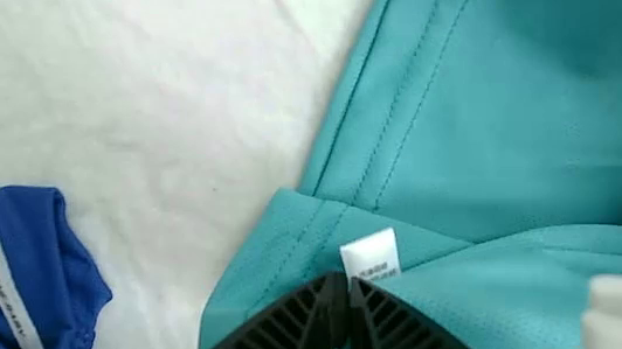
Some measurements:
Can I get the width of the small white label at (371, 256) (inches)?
0.7 inches

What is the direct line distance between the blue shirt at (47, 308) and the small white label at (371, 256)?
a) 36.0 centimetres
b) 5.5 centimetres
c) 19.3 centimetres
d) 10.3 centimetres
d)

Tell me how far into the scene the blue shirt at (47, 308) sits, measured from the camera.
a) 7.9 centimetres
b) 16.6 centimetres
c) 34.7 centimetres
b)

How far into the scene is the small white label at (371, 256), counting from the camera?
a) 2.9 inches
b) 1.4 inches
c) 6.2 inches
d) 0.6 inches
c)

